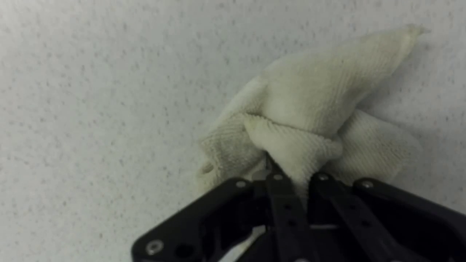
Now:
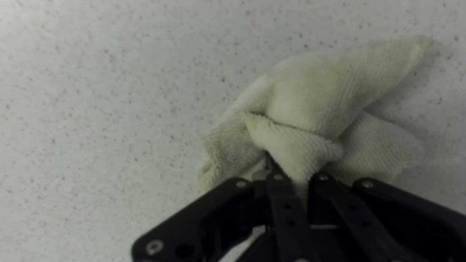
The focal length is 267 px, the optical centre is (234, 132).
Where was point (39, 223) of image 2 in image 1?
out of view
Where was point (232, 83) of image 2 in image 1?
hidden
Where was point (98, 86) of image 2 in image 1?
[152, 194]
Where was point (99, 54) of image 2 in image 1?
[158, 169]
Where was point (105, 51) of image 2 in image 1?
[164, 167]
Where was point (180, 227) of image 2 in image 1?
on the gripper
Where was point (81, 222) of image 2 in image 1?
out of view
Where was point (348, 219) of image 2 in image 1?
on the gripper
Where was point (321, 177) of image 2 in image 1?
on the gripper
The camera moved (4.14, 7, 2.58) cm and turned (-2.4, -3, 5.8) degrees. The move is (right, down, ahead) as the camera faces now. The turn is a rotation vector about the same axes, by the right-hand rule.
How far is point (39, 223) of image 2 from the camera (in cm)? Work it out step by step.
Same point in image 1: out of view, so can't triangulate
Estimated depth ≈ 19.9 cm
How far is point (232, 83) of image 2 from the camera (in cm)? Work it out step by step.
Same point in image 1: hidden, so can't triangulate
Estimated depth ≈ 16.5 cm
